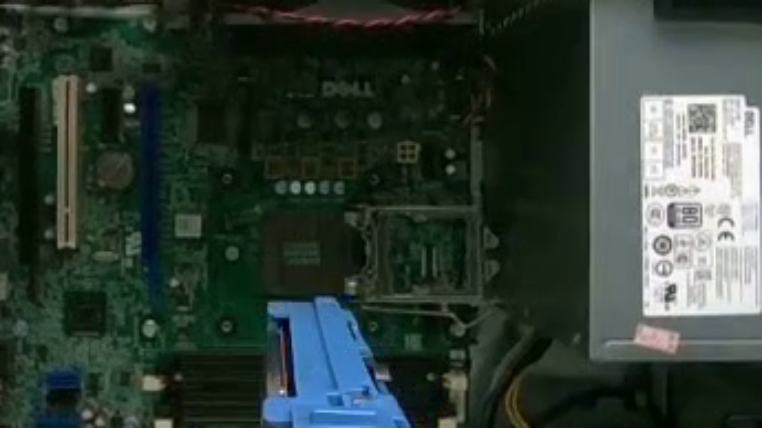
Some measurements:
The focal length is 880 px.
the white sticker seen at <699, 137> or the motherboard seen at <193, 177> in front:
The white sticker.
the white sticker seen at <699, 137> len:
8 cm.
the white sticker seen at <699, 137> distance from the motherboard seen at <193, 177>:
24 cm.
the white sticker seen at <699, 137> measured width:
4 cm.
